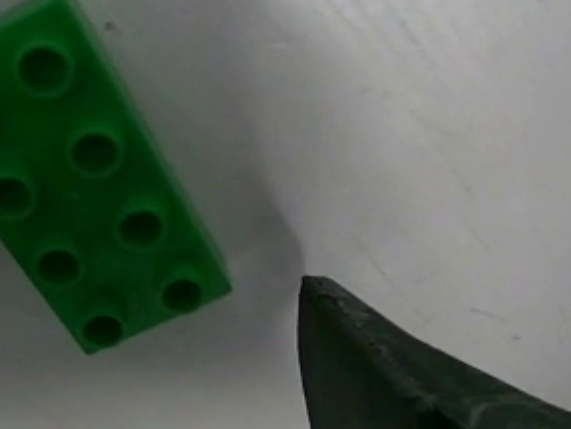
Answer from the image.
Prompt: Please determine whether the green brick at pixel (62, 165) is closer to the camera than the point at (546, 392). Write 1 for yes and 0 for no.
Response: 1

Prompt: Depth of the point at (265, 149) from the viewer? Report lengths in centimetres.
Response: Its depth is about 14.4 cm.

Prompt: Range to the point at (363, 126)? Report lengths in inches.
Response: Roughly 5.7 in from the viewpoint.

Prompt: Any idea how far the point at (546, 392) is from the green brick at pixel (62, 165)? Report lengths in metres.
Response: roughly 0.127 m

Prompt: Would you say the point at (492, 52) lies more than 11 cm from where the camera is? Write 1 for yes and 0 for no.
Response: 1

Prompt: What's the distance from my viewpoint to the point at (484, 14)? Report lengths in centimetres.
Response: Its depth is about 14.0 cm.

